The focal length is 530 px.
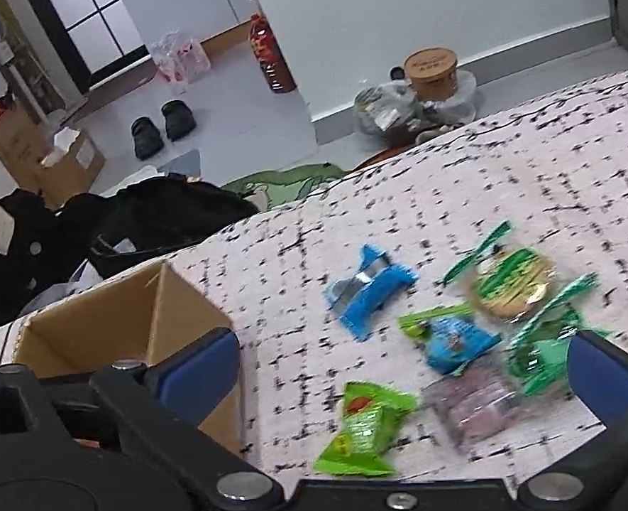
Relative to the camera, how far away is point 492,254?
0.32m

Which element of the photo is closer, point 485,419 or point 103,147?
point 485,419

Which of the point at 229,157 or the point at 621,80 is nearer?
the point at 621,80

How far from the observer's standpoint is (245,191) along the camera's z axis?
145.3 cm

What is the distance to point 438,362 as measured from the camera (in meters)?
0.29

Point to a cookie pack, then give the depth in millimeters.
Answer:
(511, 281), 303 millimeters

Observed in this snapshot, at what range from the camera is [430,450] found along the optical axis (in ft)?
0.91

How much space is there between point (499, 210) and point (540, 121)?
0.367 feet

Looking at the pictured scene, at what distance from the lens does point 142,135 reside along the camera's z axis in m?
1.88

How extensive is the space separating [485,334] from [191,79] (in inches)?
90.16

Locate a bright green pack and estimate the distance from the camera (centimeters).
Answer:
(362,427), 27.7 centimeters

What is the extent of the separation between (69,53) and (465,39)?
258.3 centimetres

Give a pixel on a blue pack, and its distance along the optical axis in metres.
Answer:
(370, 296), 0.350 metres

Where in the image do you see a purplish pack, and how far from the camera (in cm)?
(472, 406), 26.1 cm

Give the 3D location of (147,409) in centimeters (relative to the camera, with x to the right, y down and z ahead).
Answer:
(-2.7, 2.5, 7.9)

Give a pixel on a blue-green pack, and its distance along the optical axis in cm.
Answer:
(451, 338), 29.0 cm

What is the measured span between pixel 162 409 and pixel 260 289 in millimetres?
361

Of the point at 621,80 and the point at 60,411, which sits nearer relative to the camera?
the point at 60,411

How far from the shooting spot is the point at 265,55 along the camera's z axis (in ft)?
5.56

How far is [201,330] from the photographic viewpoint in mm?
342

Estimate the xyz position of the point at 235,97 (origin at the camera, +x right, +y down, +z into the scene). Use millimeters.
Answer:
(-311, -594, 1955)

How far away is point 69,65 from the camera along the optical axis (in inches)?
114.19
